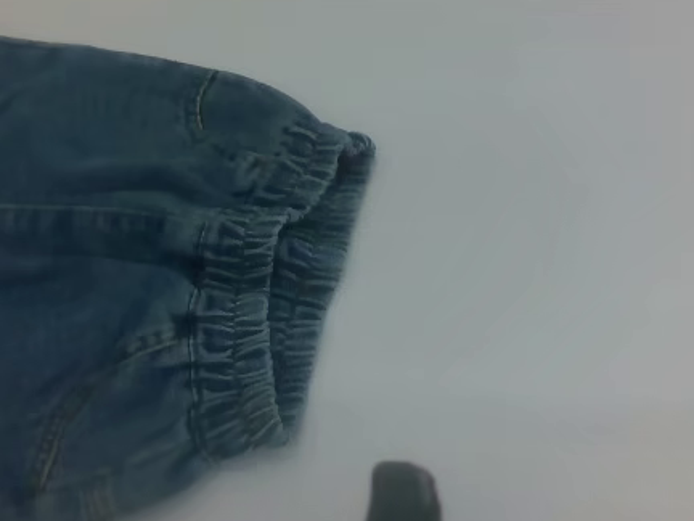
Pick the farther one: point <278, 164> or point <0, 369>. point <278, 164>
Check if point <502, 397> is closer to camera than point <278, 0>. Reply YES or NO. YES
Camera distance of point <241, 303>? 510mm
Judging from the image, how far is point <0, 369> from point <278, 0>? 375mm
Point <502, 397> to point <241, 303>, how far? 142mm
